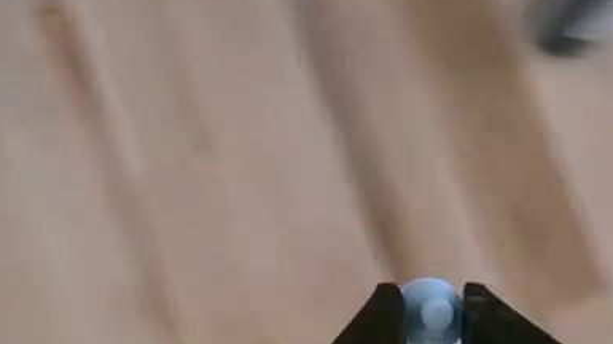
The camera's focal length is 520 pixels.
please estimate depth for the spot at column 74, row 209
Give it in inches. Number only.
9.3
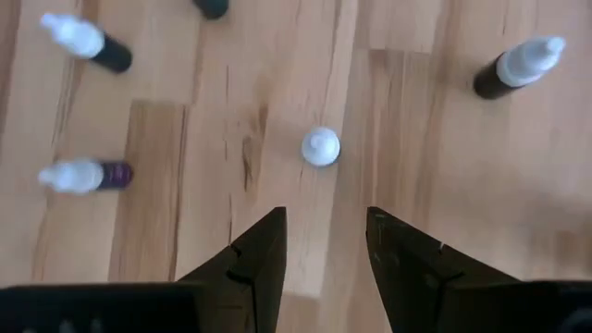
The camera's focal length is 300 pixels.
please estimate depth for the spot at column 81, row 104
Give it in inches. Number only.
7.5
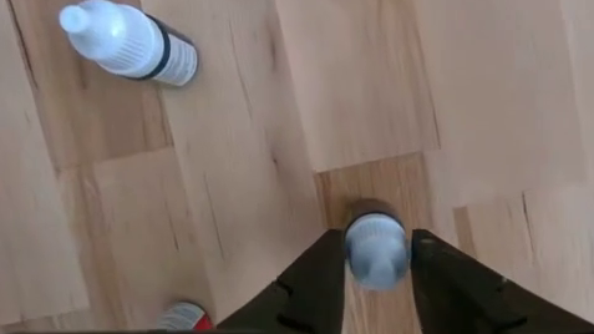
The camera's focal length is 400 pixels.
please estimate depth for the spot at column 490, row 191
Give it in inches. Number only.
5.1
